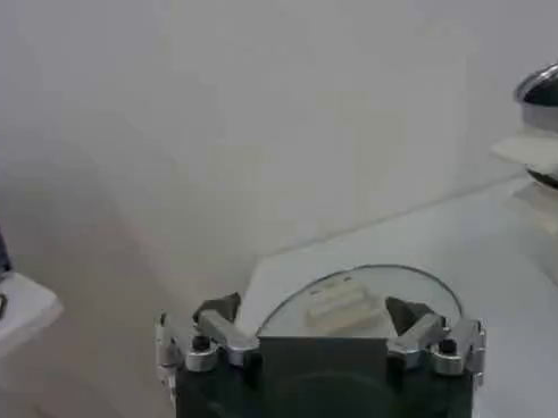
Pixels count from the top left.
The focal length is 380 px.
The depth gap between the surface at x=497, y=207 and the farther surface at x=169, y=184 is 5.5 inches.
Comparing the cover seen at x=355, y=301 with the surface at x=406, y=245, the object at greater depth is the surface at x=406, y=245.
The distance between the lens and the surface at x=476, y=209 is 24.4 inches.
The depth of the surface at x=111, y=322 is 35.2 inches.
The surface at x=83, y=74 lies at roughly 26.4 inches from the camera.
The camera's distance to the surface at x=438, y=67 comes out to 23.9 inches.
